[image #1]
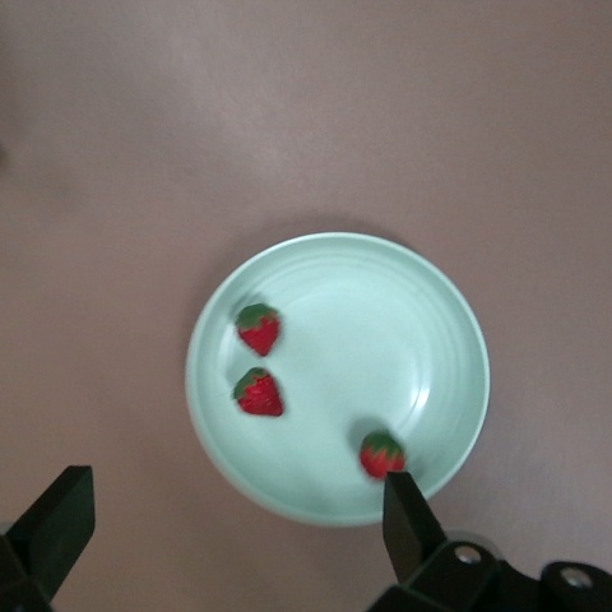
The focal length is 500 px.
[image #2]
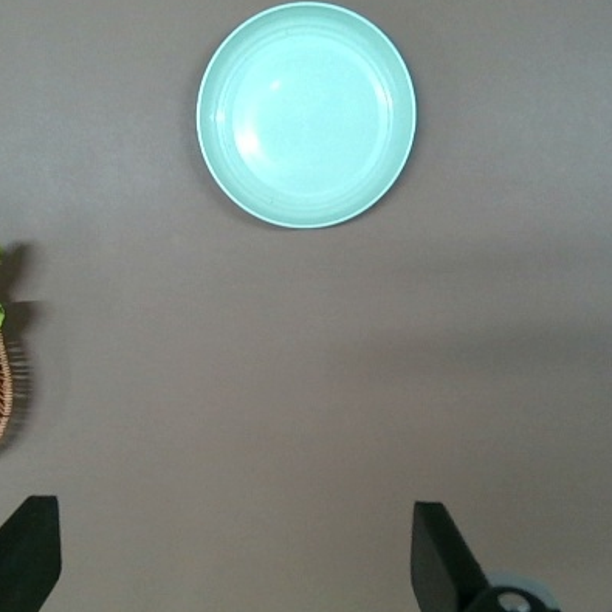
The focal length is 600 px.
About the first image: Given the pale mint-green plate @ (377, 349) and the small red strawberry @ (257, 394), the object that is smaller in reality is the small red strawberry.
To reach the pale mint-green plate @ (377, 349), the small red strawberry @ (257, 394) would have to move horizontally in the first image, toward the right.
